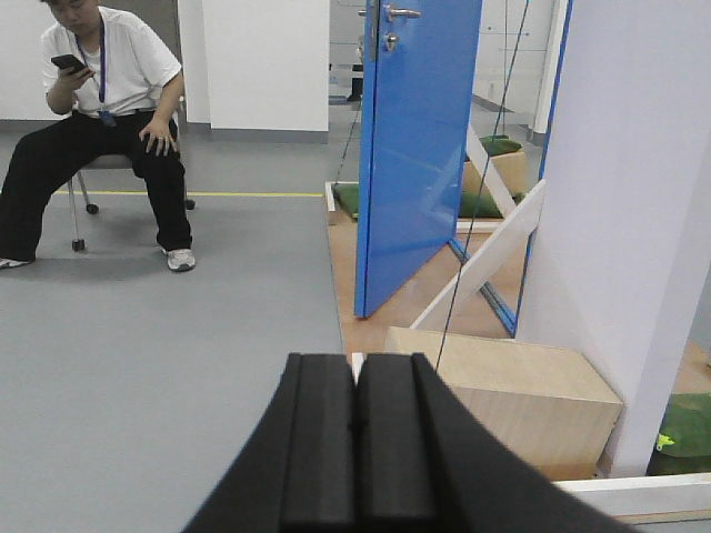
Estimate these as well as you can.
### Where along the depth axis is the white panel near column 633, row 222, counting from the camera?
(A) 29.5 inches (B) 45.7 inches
B

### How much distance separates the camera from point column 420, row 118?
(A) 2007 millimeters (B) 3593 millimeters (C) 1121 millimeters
A

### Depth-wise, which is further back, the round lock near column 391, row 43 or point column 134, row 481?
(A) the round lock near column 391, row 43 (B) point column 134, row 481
A

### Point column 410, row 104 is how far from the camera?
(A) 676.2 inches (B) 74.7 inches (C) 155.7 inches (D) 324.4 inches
B

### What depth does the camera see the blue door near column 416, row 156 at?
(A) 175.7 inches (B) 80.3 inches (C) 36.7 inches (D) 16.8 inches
B

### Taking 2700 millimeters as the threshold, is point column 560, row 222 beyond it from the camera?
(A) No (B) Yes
A

